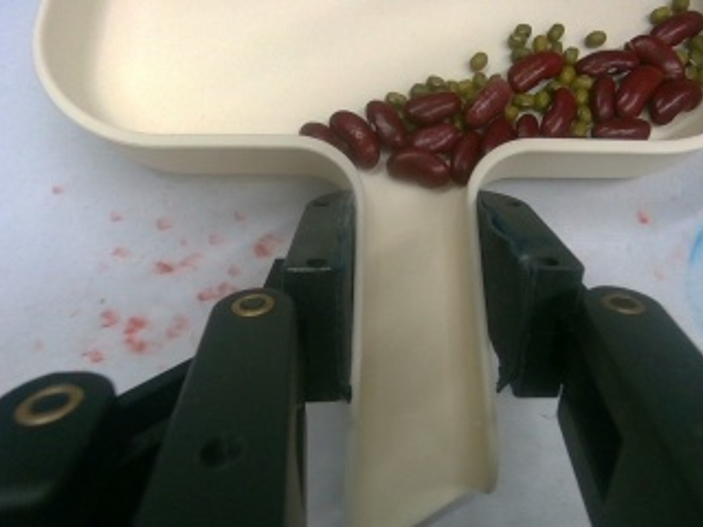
The spot at pixel <512, 369> and the spot at pixel <501, 45>: which of them is farther from the lens? Tell me briefly.
The spot at pixel <501, 45> lies farther out.
Estimate the camera's range to the cream dustpan located at <251, 66>. A rough figure will do. Tell me briefly.
Its depth is about 13 centimetres.
Please tell me whether the spot at pixel <469, 299> or the spot at pixel <271, 310> is farther from the camera. Tell me briefly.
The spot at pixel <469, 299> is deeper.
the depth at the spot at pixel <559, 196>? A rough figure will do. Tell me briefly.
Depth: 12 centimetres.
Compare the depth of the spot at pixel <585, 473> and the spot at pixel <9, 348>; which is closer to the camera? Tell me briefly.
The spot at pixel <585, 473> is in front.
